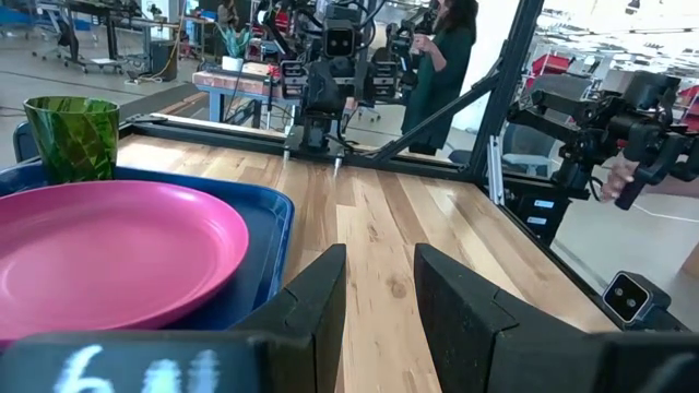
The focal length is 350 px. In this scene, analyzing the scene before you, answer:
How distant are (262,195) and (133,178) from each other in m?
0.18

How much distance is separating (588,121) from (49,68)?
551.2 centimetres

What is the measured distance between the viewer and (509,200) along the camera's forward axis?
0.81 m

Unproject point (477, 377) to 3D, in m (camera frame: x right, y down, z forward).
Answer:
(0.024, 0.033, 0.066)

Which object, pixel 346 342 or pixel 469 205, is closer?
pixel 346 342

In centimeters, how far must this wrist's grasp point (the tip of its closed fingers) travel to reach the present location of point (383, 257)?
34.2

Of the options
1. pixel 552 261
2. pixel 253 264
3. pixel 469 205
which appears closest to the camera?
pixel 253 264

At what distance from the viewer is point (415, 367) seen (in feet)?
0.97

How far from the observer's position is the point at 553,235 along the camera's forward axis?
0.86 m

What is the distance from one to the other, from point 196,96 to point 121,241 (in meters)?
4.20

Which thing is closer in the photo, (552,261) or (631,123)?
(552,261)

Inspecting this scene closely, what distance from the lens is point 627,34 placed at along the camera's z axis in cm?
354.3

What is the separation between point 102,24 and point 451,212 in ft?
18.39

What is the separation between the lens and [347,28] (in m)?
0.54

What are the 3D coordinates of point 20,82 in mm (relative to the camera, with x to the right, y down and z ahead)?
(-3249, -1149, 3431)

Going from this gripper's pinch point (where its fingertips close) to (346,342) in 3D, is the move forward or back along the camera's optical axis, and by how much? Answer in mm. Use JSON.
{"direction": "forward", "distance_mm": 198}

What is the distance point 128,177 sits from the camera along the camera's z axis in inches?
19.29

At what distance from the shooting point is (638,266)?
2.69 meters

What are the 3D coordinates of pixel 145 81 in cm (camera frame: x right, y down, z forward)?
(-259.5, -149.1, 441.0)

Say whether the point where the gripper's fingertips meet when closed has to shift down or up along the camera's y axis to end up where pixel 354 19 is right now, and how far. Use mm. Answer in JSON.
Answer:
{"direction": "up", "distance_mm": 322}

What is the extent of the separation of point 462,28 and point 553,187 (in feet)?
4.55

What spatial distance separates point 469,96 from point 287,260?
1.704ft

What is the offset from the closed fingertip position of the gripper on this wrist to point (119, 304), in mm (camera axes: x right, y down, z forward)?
(-197, 65, 172)

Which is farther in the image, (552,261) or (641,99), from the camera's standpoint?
(641,99)

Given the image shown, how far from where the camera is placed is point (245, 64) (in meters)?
1.96

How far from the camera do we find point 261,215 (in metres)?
0.49

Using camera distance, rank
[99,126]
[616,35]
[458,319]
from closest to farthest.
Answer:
[458,319], [99,126], [616,35]
